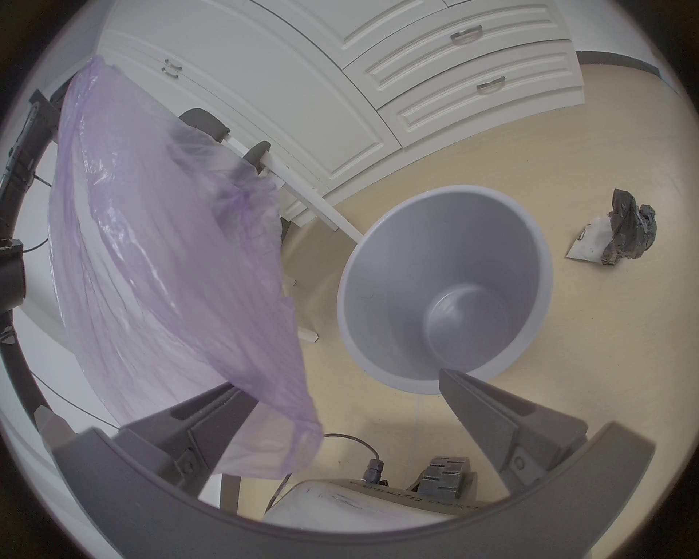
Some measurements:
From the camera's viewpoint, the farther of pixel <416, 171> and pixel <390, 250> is pixel <416, 171>.
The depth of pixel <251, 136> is 0.64m.
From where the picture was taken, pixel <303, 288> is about 0.81m away.
